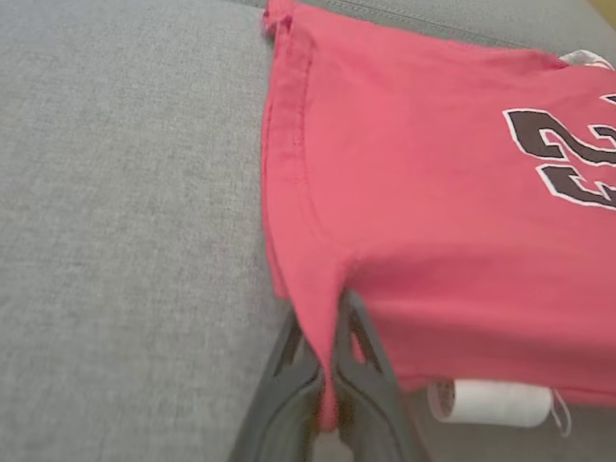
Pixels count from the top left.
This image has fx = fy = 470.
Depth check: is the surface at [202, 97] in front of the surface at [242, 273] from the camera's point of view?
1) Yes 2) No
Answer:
2
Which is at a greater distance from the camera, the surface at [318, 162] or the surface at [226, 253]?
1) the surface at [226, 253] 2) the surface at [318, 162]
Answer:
2
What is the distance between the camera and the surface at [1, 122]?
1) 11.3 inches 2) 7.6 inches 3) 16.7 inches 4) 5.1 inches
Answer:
2
